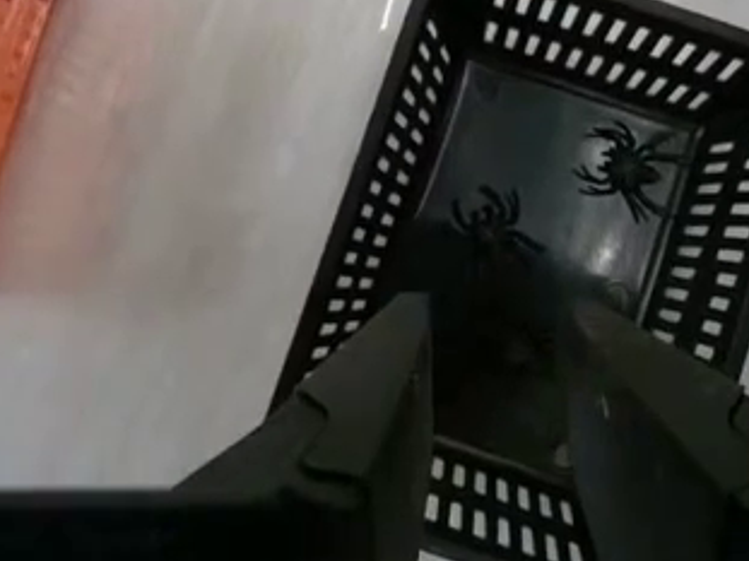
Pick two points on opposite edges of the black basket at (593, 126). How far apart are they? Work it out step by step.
Real size ≈ 11.2 cm
Edge pixels: (340, 204), (747, 346)
Size in the image = √((747 - 340)² + (346 - 204)²) = 431 px
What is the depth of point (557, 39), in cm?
23.6
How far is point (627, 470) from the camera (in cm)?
7.9
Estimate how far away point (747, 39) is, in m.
0.206
